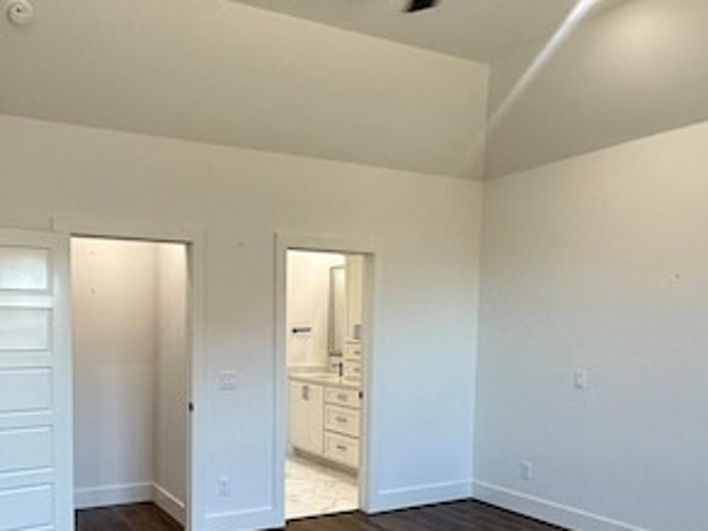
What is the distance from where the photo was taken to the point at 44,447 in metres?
3.25

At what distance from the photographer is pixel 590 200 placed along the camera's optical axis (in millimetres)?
4902

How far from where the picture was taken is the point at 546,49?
14.3 feet

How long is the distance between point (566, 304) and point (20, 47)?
411cm

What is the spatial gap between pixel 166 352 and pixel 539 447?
10.2 ft

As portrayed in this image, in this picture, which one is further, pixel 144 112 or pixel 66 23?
pixel 144 112

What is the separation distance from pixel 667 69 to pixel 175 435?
3.97 meters

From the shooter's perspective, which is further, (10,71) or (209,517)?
(209,517)

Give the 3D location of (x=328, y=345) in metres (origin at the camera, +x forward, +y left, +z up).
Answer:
(7.25, 0.39, -1.03)

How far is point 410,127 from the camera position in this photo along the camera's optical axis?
4.79m

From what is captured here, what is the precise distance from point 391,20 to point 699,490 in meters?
3.47

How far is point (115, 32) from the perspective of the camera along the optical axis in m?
3.30

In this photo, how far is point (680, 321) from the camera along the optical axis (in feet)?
14.2

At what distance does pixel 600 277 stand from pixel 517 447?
1487 mm

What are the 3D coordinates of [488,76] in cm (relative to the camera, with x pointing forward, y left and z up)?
(478, -85, 127)

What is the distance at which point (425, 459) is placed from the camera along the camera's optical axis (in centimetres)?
510

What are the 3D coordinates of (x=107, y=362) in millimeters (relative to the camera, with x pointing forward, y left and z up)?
(4710, 2155, -843)

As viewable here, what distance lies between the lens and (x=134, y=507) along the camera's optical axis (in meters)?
4.47

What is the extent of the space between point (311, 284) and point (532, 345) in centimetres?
300

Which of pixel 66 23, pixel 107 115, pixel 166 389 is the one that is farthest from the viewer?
pixel 166 389

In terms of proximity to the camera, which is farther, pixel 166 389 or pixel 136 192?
pixel 166 389

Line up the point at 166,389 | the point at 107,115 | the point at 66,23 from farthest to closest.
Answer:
1. the point at 166,389
2. the point at 107,115
3. the point at 66,23

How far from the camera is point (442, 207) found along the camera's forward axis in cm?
544
